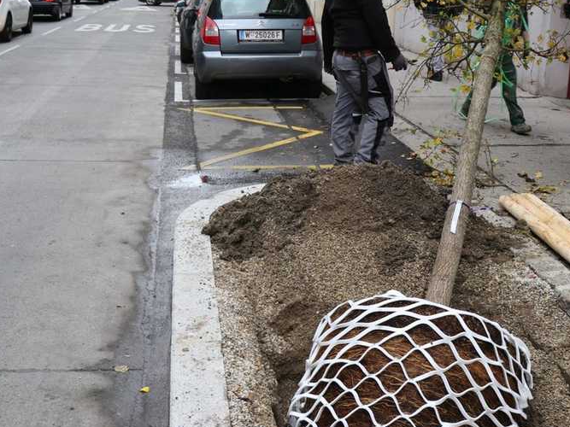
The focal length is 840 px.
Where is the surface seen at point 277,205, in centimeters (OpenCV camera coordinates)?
(-5, -5, 543)

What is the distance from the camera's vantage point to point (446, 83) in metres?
13.9

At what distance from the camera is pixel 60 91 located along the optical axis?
1271cm

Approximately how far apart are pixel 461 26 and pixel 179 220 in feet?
24.5

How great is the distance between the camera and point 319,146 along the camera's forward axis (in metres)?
9.10

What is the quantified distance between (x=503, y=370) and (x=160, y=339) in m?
1.87

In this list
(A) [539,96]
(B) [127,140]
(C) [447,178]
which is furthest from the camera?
(A) [539,96]

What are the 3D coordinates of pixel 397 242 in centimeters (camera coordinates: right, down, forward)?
(64, 17, 479)

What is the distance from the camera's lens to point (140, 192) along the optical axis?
7072 mm

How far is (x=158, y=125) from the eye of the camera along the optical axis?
33.7 feet

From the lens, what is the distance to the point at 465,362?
9.74 feet

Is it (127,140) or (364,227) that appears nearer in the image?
(364,227)

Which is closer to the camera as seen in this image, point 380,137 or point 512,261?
point 512,261

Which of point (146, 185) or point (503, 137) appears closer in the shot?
point (146, 185)

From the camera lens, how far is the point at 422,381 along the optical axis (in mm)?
2929

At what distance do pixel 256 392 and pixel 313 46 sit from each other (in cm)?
902

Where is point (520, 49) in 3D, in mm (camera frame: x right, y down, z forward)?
(1511, -1053, 5414)

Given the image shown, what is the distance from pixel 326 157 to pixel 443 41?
306 centimetres

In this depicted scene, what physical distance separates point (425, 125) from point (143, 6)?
133 feet

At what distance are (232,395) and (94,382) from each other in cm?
69

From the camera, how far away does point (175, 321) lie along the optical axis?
4.20m

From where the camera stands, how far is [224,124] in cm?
1042

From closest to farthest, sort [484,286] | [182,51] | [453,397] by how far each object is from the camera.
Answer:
[453,397] < [484,286] < [182,51]
